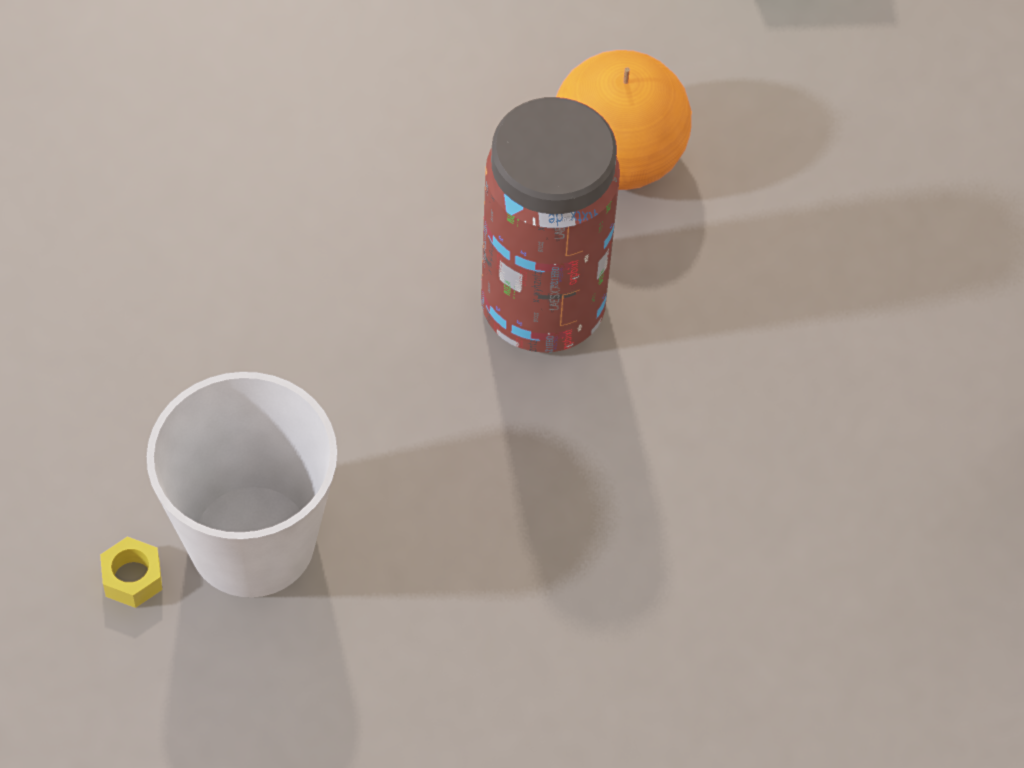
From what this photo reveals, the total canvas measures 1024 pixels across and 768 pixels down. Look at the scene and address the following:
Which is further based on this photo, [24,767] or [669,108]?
[669,108]

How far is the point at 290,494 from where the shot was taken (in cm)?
127.8

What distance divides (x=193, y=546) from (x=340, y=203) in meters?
0.228

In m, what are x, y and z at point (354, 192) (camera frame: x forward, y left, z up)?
(1.370, 0.077, 0.094)

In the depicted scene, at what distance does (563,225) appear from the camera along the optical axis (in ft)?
4.026

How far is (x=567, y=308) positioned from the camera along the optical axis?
1.289 m

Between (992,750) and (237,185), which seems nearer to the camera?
(992,750)

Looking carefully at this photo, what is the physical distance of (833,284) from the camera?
135.2 centimetres

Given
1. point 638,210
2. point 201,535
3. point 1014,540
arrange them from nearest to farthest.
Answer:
point 201,535
point 1014,540
point 638,210

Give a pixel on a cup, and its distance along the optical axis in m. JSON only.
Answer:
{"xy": [244, 478], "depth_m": 1.278}

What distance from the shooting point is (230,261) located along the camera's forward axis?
1.349 m

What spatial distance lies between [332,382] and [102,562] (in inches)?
5.65

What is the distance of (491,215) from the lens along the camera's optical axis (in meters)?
1.249

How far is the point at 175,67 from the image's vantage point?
1.405 m

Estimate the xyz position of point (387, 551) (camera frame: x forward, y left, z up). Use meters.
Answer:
(1.273, 0.057, -0.076)

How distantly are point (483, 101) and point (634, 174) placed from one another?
103mm

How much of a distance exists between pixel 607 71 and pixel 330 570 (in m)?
0.276

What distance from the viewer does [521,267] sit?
1.261 m
